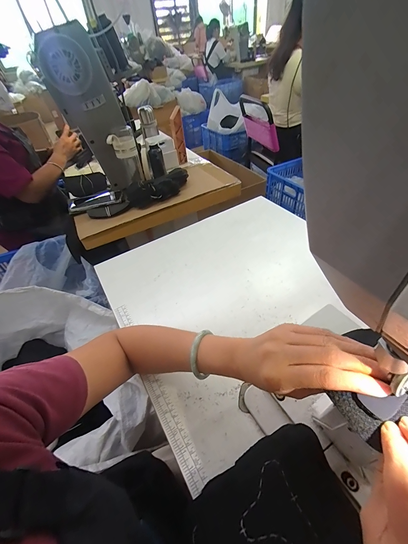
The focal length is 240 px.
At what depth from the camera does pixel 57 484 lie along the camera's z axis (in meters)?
0.19

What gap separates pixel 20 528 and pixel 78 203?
0.81 metres

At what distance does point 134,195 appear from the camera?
71.6cm

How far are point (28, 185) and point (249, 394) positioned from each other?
100.9 cm

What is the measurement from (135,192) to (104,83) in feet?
0.85

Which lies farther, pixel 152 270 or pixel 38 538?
pixel 152 270

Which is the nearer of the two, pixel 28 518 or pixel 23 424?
pixel 28 518

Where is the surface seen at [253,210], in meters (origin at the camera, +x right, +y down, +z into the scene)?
(0.142, -0.177, 0.688)

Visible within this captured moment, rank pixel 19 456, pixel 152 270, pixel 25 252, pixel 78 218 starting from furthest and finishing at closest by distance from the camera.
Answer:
pixel 25 252
pixel 78 218
pixel 152 270
pixel 19 456

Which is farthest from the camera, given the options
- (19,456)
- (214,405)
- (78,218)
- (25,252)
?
(25,252)

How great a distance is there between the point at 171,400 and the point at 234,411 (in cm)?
9.5

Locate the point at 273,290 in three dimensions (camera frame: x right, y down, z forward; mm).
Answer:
(145, 38, 498)

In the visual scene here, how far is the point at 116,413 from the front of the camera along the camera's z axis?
0.49 meters

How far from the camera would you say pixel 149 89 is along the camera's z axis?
7.135ft

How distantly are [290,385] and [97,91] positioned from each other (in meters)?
0.74

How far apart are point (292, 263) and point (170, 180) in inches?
17.61

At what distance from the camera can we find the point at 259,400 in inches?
13.80

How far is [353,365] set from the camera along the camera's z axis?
187 mm

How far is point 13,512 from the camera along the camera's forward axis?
15.6 cm

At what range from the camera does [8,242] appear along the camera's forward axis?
1.03 meters

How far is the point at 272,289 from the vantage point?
50.0 cm

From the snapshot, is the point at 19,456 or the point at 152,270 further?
the point at 152,270

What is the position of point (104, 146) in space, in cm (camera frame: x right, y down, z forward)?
(-30.2, -38.1, 73.2)
